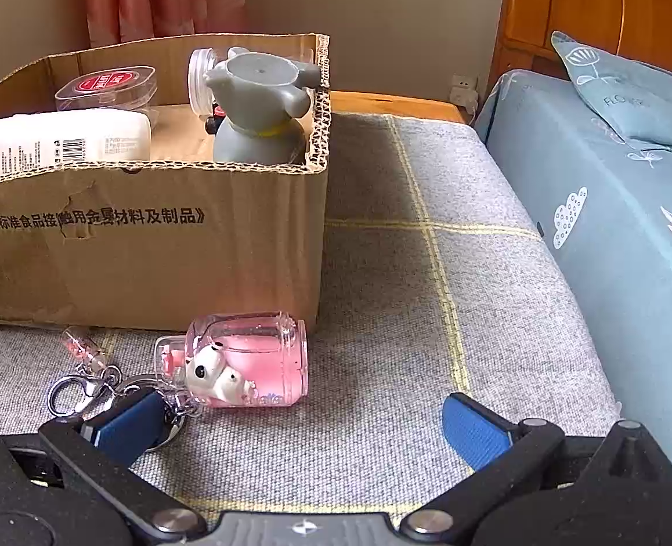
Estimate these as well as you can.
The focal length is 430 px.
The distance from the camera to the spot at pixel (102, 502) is 5.8 cm.
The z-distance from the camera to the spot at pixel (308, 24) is 113.7 cm.
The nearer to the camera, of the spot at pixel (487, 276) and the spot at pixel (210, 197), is the spot at pixel (210, 197).
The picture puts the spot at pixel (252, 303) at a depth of 15.1 cm.
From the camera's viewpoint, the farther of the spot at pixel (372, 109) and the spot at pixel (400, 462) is the spot at pixel (372, 109).
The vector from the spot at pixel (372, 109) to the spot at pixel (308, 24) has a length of 97.7 cm.
